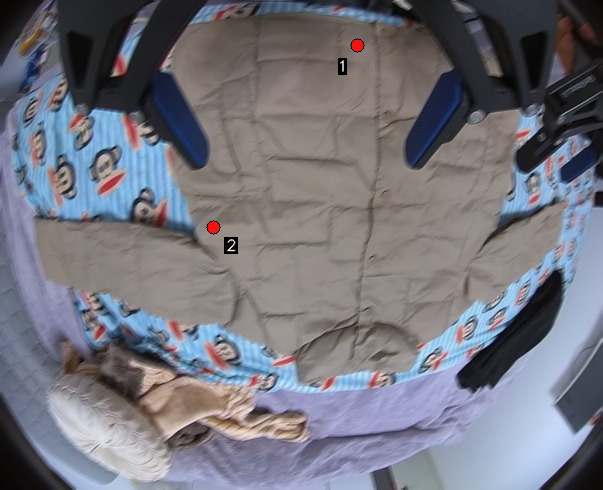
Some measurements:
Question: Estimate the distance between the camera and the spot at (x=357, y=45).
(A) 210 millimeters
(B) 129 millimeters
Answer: A

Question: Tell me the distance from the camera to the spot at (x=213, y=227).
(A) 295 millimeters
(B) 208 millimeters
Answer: A

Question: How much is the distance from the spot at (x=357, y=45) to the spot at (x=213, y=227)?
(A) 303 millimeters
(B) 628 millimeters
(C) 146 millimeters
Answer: A

